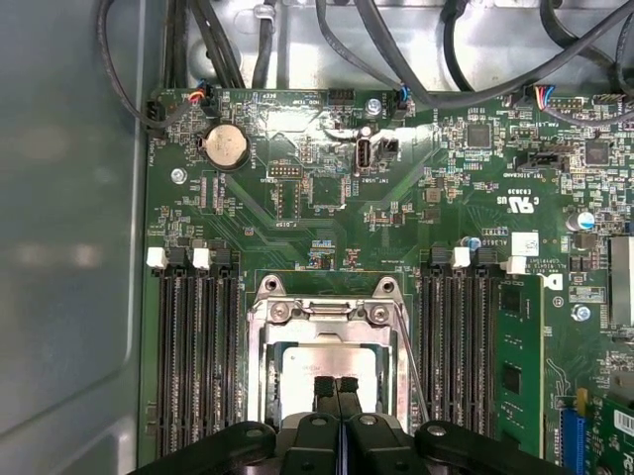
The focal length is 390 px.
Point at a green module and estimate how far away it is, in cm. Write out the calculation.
Location: (518, 365)
Opposite edges: (518, 280), (518, 440)
Span in the image = 440 − 280 = 160 px
Physical span ≈ 6.7 cm
Distance from the camera = focal length × physical span / span in the image = 390 × 6.7 / 160 = 16.3 cm
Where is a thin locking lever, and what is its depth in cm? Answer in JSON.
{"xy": [412, 371], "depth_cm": 18.4}
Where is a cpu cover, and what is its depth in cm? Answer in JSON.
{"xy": [326, 315], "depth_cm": 18.2}
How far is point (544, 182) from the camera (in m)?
0.190
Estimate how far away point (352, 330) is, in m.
0.180
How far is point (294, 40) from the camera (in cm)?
20.8
